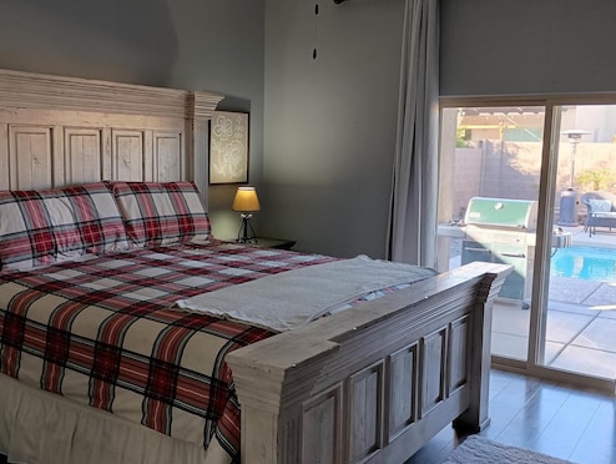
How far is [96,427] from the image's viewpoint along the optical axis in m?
2.48

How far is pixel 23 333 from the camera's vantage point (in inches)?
103

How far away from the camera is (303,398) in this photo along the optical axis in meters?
1.97

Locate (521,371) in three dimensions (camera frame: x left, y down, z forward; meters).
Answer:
(-1.39, 0.90, 4.34)

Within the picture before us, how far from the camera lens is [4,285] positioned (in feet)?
9.22

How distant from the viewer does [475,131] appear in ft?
14.6

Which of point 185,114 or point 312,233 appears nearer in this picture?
point 185,114

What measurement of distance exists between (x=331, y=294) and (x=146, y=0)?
2471 mm

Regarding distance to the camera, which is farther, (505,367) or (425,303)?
(505,367)

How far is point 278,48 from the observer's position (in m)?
5.07

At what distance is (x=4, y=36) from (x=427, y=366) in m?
2.63

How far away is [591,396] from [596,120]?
164 cm

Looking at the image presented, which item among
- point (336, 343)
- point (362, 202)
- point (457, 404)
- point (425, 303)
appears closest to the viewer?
point (336, 343)

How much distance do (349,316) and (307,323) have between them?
17 cm

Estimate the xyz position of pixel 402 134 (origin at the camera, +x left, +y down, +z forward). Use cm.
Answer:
(-63, -66, 447)

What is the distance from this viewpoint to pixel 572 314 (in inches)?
167

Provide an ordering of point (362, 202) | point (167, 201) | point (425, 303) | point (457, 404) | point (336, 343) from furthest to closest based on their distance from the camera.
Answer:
point (362, 202), point (167, 201), point (457, 404), point (425, 303), point (336, 343)

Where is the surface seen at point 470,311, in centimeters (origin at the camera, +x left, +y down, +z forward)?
(-80, 39, 329)

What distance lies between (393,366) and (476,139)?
2307 mm

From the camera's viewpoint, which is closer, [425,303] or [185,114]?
[425,303]

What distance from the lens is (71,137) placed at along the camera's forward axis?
3609mm

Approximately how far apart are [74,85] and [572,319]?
329cm

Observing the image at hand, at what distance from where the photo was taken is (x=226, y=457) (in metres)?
1.97
